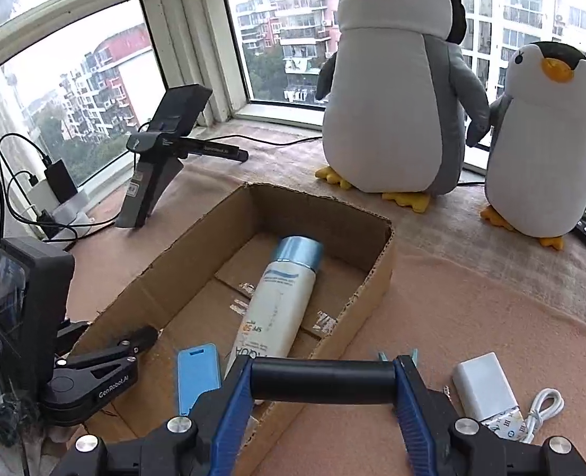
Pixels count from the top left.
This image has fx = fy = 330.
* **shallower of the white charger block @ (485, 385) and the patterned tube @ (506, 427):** The patterned tube
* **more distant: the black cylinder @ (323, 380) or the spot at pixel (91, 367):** The spot at pixel (91, 367)
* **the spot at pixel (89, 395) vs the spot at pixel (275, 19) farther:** The spot at pixel (275, 19)
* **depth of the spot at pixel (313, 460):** 0.187 m
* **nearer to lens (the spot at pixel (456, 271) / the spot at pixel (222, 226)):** The spot at pixel (456, 271)
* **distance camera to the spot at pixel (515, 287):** 0.256 m
